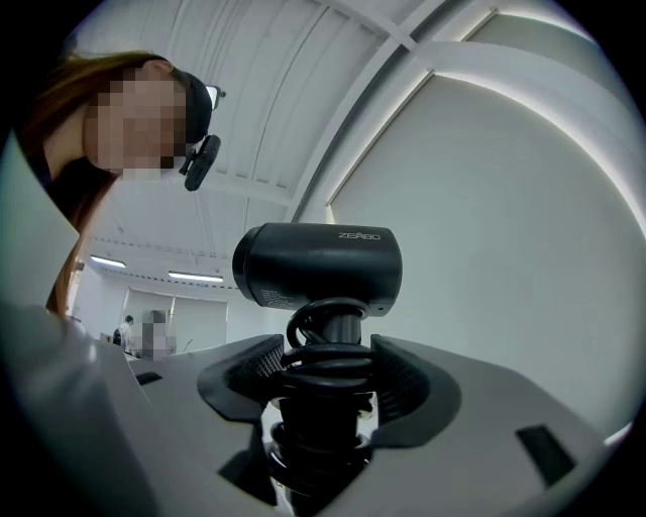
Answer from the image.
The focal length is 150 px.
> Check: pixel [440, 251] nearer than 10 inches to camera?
no
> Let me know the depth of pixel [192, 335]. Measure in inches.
139.1 inches
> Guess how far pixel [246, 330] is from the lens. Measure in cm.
428.6 centimeters
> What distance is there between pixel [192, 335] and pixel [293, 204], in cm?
505.4 centimeters
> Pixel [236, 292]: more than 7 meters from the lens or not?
no
